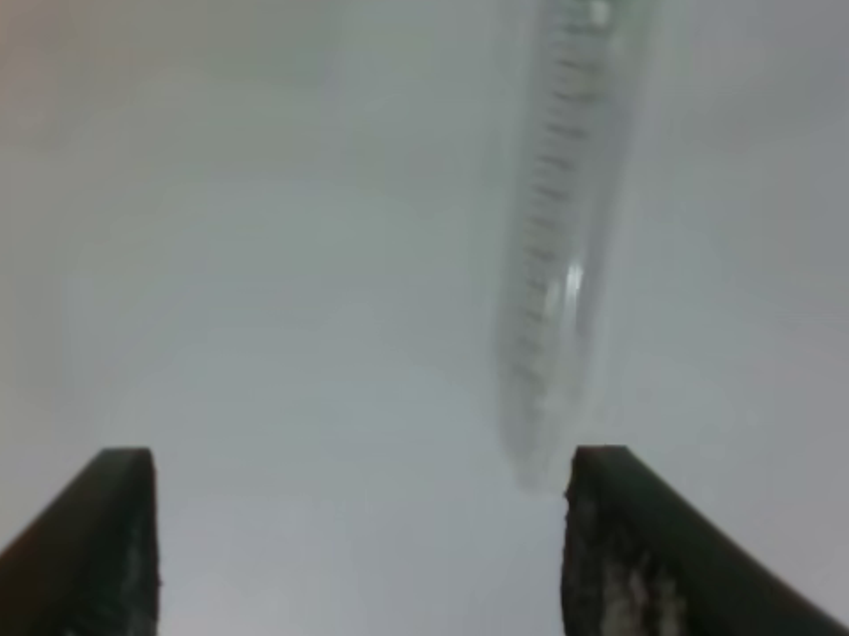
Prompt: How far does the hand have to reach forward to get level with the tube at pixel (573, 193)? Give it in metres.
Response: approx. 0.110 m

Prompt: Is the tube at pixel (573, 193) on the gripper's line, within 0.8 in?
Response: no

